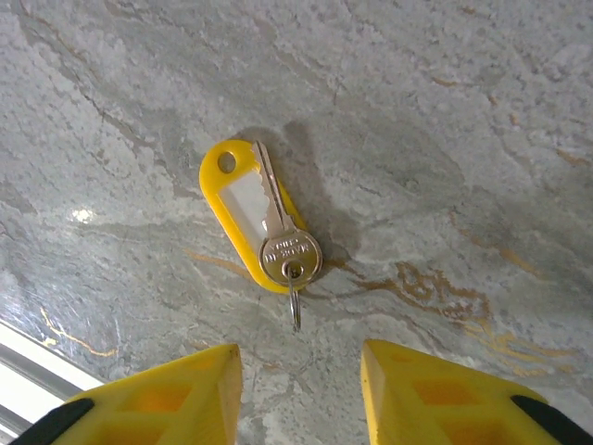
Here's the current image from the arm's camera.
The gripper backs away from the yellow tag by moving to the right.
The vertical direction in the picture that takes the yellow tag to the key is down.
